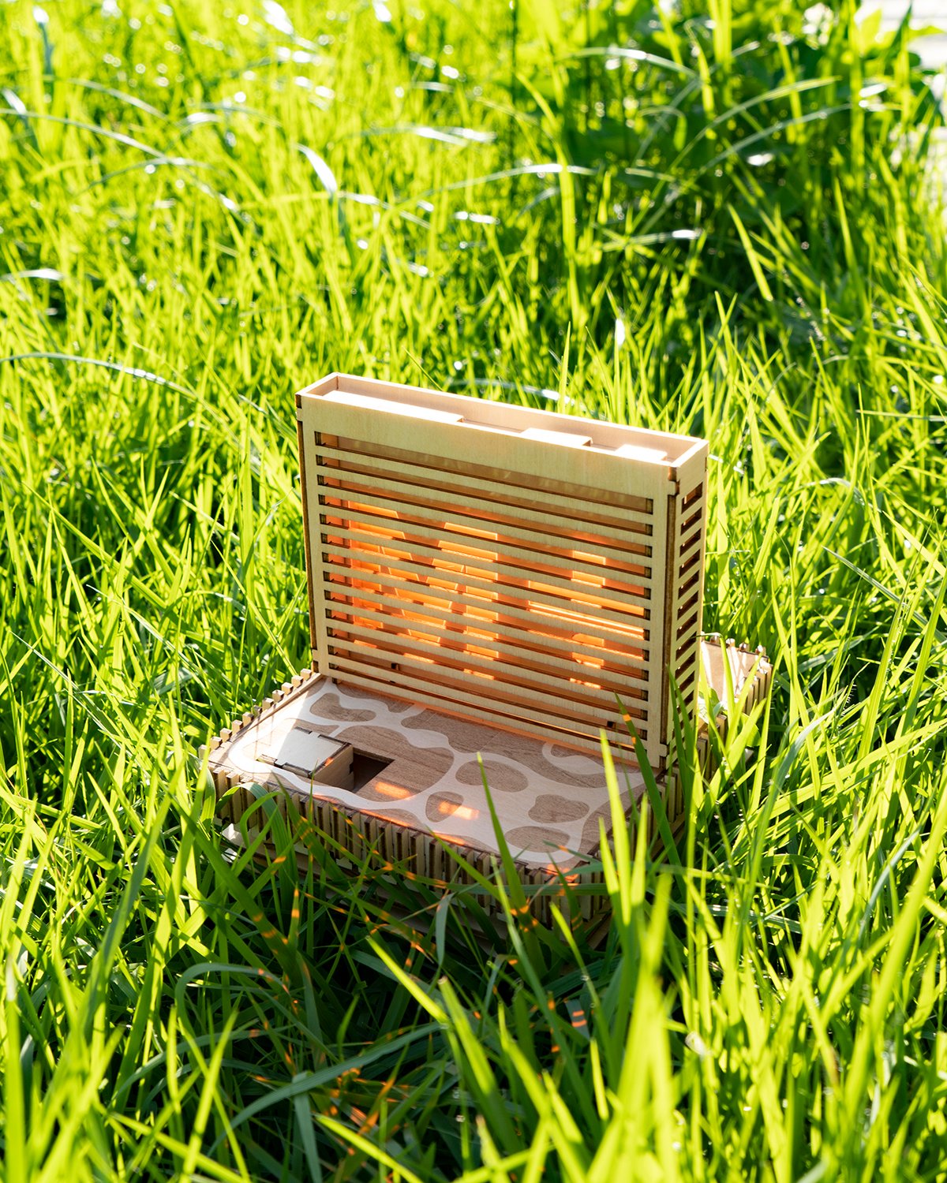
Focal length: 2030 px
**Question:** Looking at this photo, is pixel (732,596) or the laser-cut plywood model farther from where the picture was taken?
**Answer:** pixel (732,596)

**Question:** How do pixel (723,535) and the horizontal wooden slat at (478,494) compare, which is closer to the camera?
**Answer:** the horizontal wooden slat at (478,494)

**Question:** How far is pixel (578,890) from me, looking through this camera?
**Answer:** 1009 mm

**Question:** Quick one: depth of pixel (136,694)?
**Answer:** 1211 mm

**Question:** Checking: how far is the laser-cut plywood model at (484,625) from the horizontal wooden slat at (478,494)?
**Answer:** 75 mm

